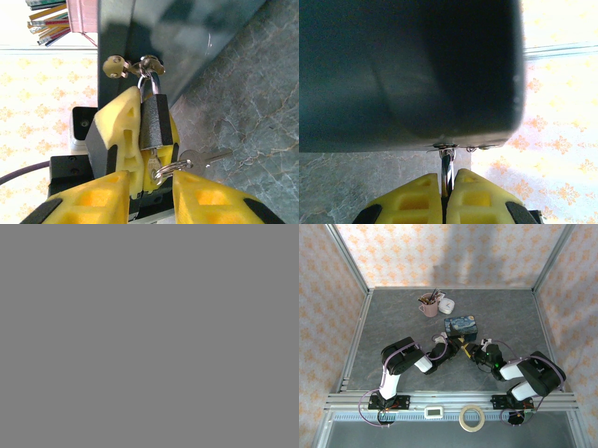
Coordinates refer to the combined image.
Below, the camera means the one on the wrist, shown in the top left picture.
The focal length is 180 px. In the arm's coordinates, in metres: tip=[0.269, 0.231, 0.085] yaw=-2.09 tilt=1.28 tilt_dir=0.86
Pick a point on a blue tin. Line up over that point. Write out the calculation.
Blue tin: at (196, 42)
Where the gripper would land: (258, 157)
Gap right in the picture ~ -0.032 m
Gap up in the picture ~ 0.069 m
Picture right, in the arm's axes = (cos(yaw), sin(yaw)) = (cos(-2.09), sin(-2.09)) = (-0.496, -0.868)
Picture up, in the arm's axes = (-sin(yaw), cos(yaw)) = (0.868, -0.496)
Move = gap right * picture right + gap up * picture up = -0.032 * (-0.496, -0.868) + 0.069 * (0.868, -0.496) = (0.076, -0.006) m
New position = tip + move = (0.269, 0.231) + (0.076, -0.006) = (0.345, 0.225) m
Length of the move = sqrt(0.076**2 + (-0.006)**2) = 0.076 m
Lined up to begin with (within 0.02 m)? 0.076 >= 0.02, so no
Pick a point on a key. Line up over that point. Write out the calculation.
Key: at (152, 167)
Where the gripper would land: (258, 157)
Gap right in the picture ~ -0.018 m
Gap up in the picture ~ -0.006 m
Picture right, in the arm's axes = (cos(yaw), sin(yaw)) = (cos(-2.09), sin(-2.09)) = (-0.496, -0.868)
Picture up, in the arm's axes = (-sin(yaw), cos(yaw)) = (0.868, -0.496)
Move = gap right * picture right + gap up * picture up = -0.018 * (-0.496, -0.868) + (-0.006) * (0.868, -0.496) = (0.004, 0.019) m
New position = tip + move = (0.269, 0.231) + (0.004, 0.019) = (0.273, 0.250) m
Length of the move = sqrt(0.004**2 + 0.019**2) = 0.019 m
Lined up to begin with (within 0.02 m)? 0.019 < 0.02, so yes
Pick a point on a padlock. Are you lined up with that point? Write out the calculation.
Padlock: at (154, 122)
Where the gripper would land: (258, 157)
Gap right in the picture ~ -0.016 m
Gap up in the picture ~ 0.024 m
Picture right, in the arm's axes = (cos(yaw), sin(yaw)) = (cos(-2.09), sin(-2.09)) = (-0.496, -0.868)
Picture up, in the arm's axes = (-sin(yaw), cos(yaw)) = (0.868, -0.496)
Move = gap right * picture right + gap up * picture up = -0.016 * (-0.496, -0.868) + 0.024 * (0.868, -0.496) = (0.029, 0.002) m
New position = tip + move = (0.269, 0.231) + (0.029, 0.002) = (0.298, 0.233) m
Length of the move = sqrt(0.029**2 + 0.002**2) = 0.029 m
Lined up (within 0.02 m)? 0.029 >= 0.02, so no
